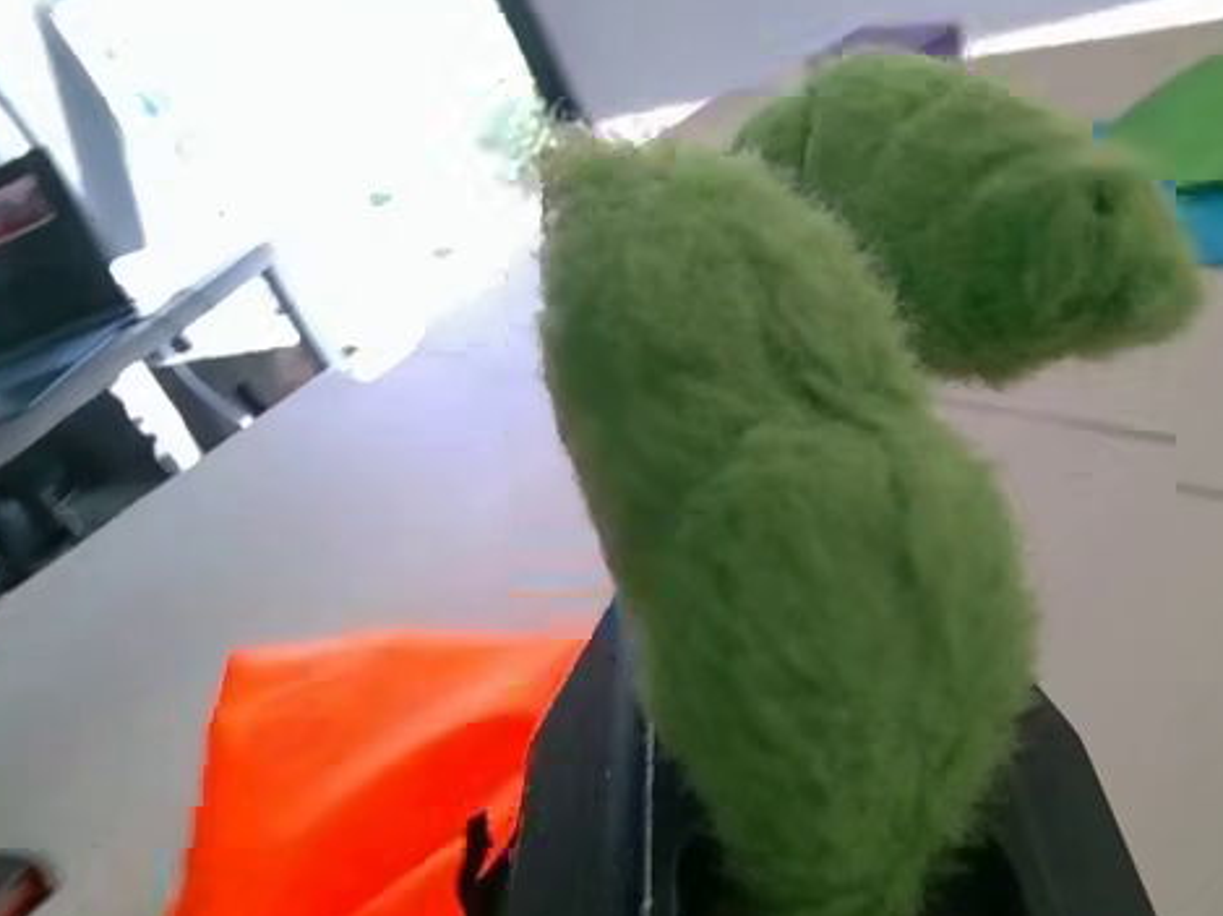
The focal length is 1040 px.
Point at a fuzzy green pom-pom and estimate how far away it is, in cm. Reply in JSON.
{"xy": [1026, 244], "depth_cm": 6.9}
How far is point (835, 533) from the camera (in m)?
0.056
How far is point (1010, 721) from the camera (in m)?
0.062
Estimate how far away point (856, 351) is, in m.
0.060
